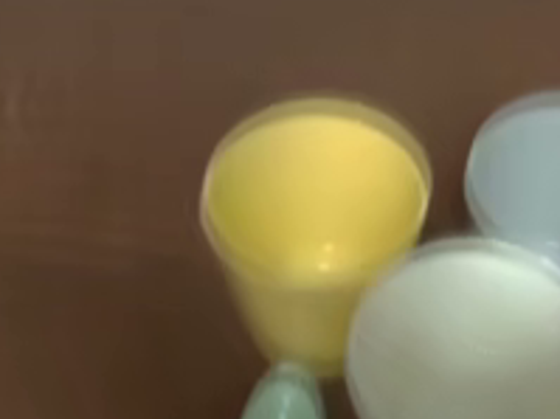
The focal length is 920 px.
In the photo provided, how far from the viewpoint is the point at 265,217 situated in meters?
0.357

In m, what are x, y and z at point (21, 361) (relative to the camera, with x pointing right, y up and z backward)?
(-0.102, -0.060, -0.383)

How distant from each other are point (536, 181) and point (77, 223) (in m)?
0.204

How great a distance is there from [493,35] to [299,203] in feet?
0.589

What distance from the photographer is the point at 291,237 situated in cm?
36.8

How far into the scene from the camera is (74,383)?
375 mm

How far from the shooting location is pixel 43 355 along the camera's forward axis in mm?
384

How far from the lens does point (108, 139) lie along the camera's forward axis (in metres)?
0.452

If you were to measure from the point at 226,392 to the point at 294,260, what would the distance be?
0.188 ft

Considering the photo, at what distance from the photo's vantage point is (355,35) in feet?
1.584

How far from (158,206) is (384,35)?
154 millimetres

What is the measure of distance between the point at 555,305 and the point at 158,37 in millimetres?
282

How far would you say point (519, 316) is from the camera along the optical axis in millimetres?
302

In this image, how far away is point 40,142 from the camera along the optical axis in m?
0.454

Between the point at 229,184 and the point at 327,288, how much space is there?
6.0 cm

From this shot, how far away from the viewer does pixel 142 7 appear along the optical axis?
1.668 feet

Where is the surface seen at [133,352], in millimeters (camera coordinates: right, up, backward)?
(-58, -57, -382)

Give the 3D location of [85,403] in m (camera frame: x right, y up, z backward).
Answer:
(-0.074, -0.074, -0.370)
